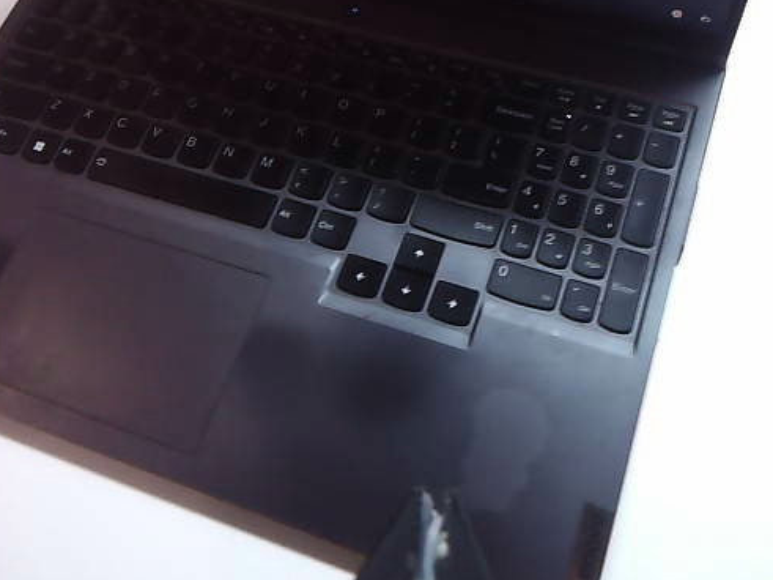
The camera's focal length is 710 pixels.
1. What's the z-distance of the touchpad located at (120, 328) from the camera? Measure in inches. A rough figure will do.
12in.
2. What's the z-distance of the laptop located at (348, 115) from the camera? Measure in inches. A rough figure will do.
13in.
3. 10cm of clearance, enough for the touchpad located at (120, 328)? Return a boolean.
True
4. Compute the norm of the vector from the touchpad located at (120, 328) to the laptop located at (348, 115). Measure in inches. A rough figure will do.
5in.
